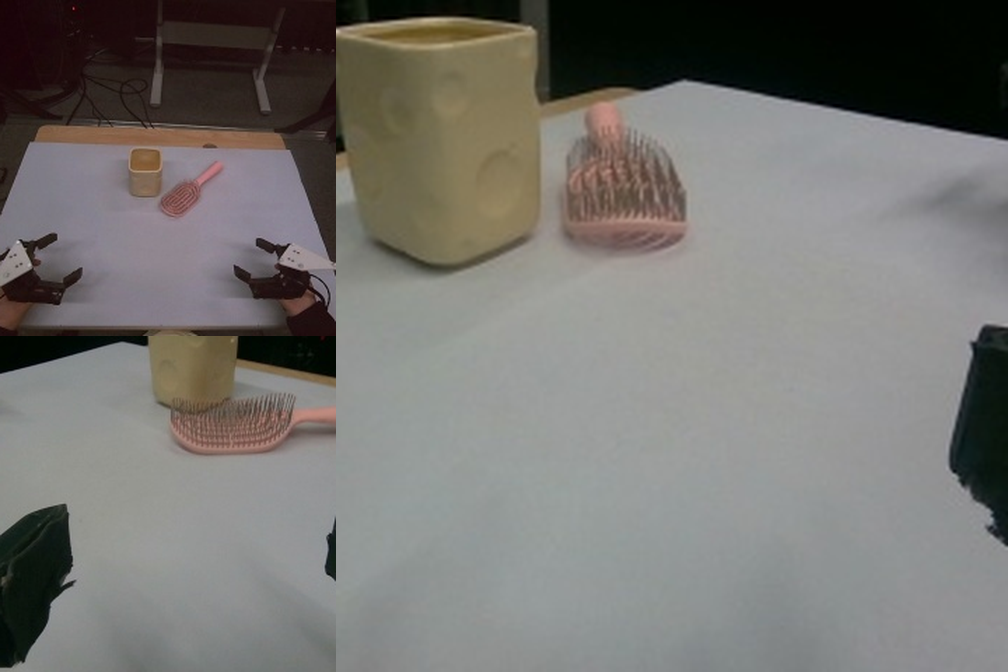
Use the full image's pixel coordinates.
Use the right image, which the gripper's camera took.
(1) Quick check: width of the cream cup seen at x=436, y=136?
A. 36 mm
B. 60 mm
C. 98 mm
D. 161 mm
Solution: C
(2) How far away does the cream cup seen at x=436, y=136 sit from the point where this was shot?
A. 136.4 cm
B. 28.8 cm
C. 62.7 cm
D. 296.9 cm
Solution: B
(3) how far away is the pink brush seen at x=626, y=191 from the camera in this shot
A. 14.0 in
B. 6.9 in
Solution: A
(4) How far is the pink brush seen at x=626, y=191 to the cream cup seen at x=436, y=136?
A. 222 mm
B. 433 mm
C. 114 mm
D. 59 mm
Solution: C
